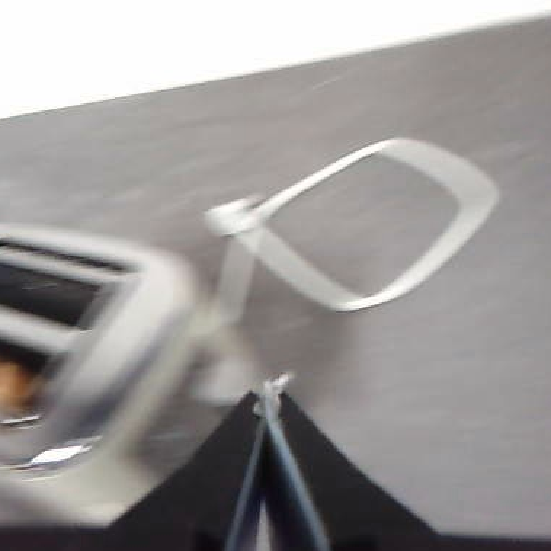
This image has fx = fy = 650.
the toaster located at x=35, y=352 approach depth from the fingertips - 23.9 cm
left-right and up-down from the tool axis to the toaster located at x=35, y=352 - left by 14.6 cm, down by 11.4 cm
